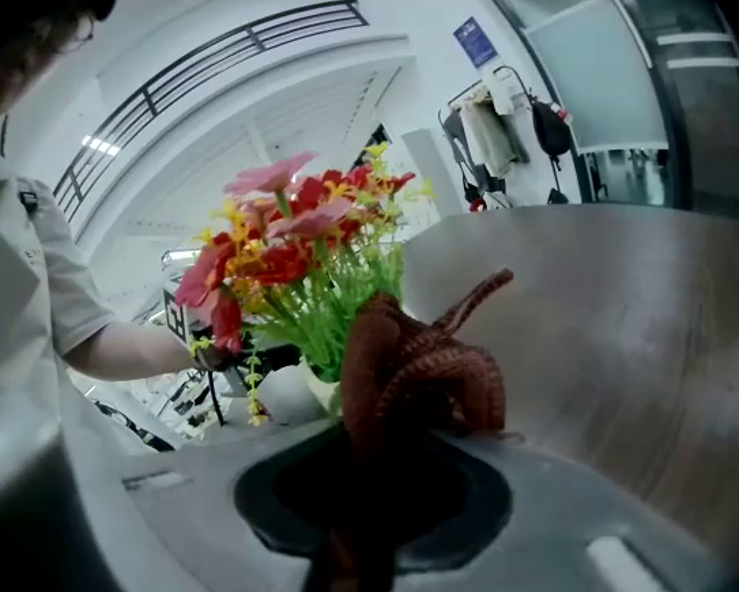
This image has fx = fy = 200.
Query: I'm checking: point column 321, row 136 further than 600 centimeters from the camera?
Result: No
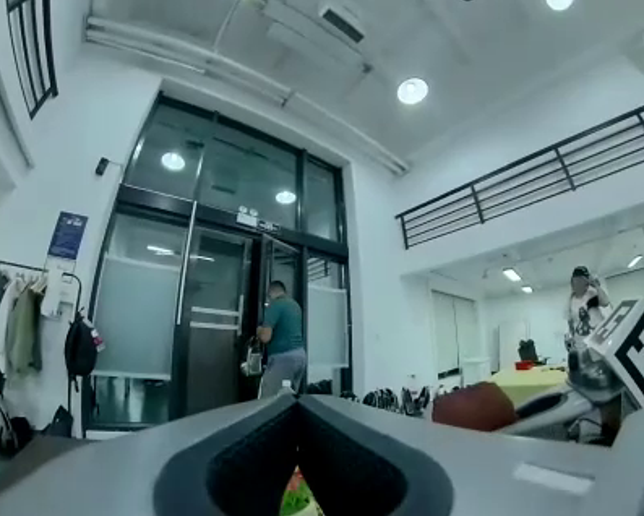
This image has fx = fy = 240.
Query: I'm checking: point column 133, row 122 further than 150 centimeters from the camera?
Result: Yes
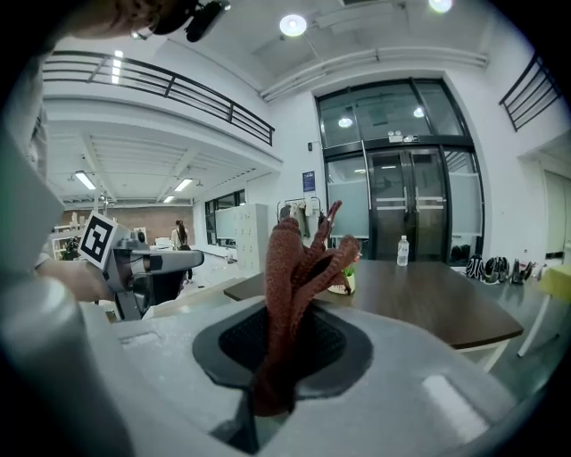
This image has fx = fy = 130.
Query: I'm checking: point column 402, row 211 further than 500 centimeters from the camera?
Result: No
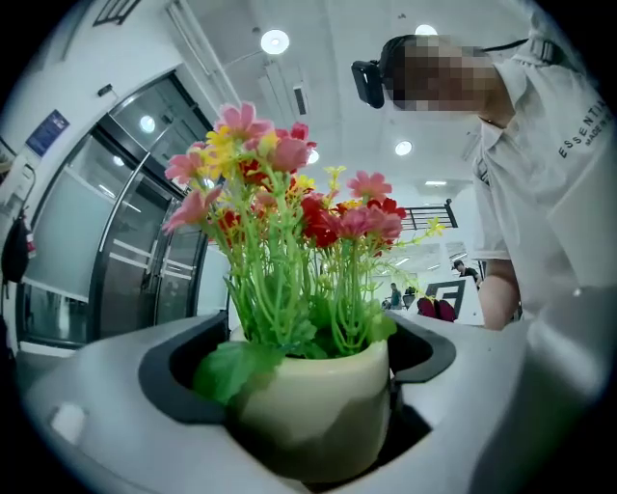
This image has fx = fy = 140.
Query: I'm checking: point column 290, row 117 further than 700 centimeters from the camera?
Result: No
